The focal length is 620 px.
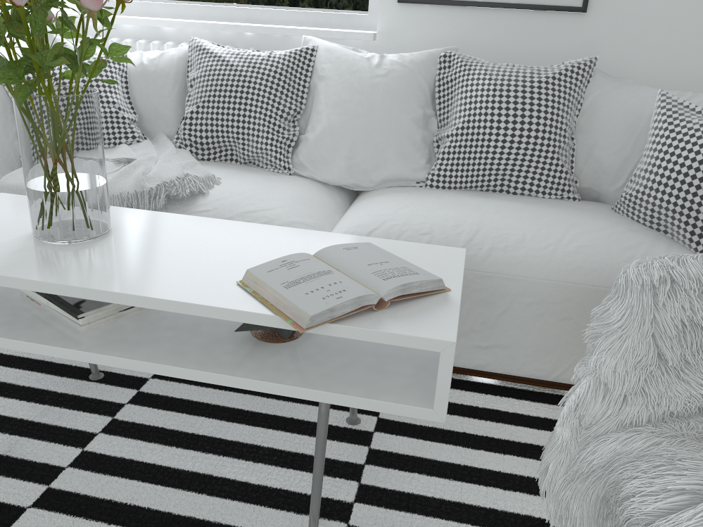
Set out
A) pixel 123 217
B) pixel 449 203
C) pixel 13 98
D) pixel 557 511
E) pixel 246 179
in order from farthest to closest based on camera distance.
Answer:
pixel 246 179, pixel 449 203, pixel 123 217, pixel 13 98, pixel 557 511

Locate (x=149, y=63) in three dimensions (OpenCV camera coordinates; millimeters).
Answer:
(-766, -758, 2364)

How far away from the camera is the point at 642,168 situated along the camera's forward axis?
1.84m

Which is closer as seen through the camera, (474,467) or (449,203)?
(474,467)

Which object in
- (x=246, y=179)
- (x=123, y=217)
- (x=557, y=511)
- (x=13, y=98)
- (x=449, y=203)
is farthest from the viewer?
(x=246, y=179)

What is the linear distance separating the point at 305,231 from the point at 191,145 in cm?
101

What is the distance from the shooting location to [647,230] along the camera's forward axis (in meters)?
1.83

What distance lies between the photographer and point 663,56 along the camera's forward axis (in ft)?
7.79

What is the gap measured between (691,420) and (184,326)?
0.94 m

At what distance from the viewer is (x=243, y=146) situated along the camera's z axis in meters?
2.25

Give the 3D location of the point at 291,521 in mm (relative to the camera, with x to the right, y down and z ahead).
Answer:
(-126, 543, 1316)

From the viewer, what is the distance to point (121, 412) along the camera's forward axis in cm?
162

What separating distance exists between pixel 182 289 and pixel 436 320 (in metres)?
0.47

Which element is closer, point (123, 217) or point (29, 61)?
point (29, 61)

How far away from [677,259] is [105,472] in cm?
125

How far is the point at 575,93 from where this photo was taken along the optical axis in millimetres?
2062

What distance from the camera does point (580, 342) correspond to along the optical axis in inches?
67.3

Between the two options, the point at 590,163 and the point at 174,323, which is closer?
the point at 174,323

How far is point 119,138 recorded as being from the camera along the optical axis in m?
2.25

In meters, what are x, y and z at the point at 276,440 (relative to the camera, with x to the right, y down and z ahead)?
(-0.19, 0.44, 1.55)

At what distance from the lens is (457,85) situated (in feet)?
7.05

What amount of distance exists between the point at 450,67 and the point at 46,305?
1532 millimetres

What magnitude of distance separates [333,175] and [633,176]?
0.95 meters
